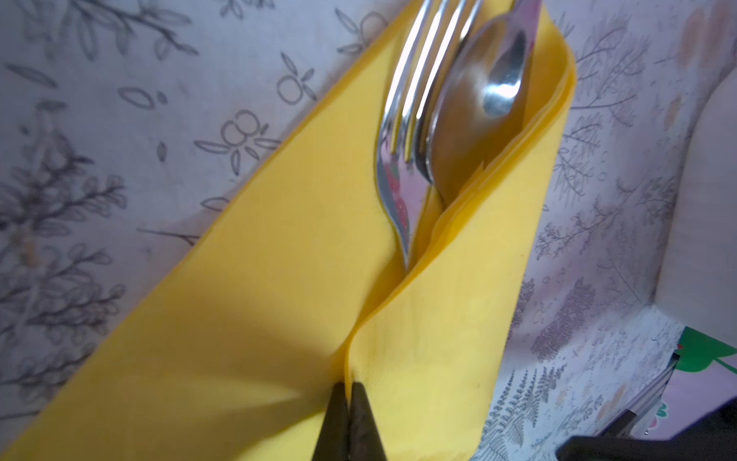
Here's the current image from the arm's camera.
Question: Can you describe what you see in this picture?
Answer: A fork and a spoon are tucked into a folded yellow napkin lying on a pale surface patterned with plants, with a dark gripper tip at the bottom edge and part of a white object at the right.

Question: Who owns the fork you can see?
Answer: I can't tell who owns the fork from this photo.

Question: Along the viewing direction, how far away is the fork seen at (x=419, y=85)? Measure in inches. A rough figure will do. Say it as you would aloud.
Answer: three inches

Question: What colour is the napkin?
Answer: Yellow.

